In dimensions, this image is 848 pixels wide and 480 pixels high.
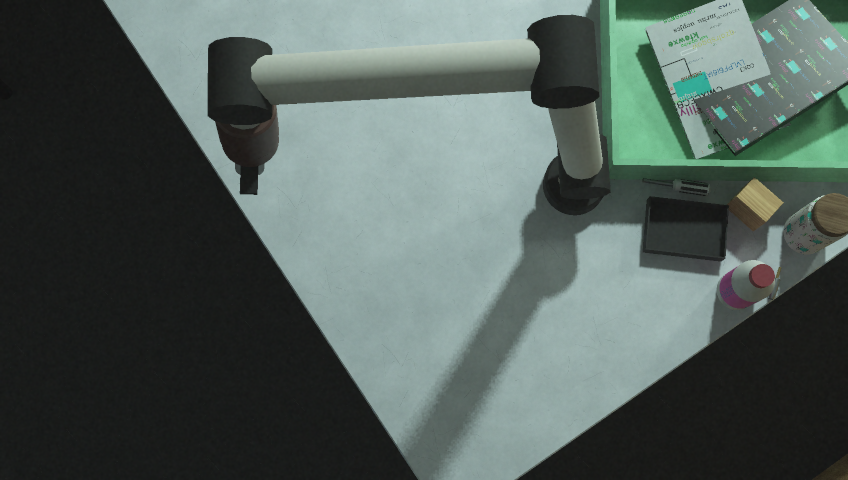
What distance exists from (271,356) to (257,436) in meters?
0.156

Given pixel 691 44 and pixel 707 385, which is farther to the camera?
pixel 707 385

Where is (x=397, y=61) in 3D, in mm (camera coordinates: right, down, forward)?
(-26, -178, 1094)

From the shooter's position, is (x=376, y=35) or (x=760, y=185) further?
(x=376, y=35)

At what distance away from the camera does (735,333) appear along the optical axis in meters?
2.164

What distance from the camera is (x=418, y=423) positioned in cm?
149.7

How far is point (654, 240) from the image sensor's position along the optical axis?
5.079 ft

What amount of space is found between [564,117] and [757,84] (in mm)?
498

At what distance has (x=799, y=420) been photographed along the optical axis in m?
2.130

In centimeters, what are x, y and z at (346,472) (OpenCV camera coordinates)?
(-14.9, 44.7, 210.5)

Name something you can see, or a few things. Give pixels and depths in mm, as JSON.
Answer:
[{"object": "screwdriver", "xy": [684, 186], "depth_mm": 1550}, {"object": "bottle", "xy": [746, 285], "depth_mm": 1435}]

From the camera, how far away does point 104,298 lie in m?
2.173

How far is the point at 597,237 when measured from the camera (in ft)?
5.091

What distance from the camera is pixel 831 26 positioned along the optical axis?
155.6 cm

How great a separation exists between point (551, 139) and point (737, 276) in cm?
32.9

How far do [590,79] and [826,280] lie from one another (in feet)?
4.337

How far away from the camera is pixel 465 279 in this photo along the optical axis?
153.8 cm

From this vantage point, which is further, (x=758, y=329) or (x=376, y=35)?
(x=758, y=329)
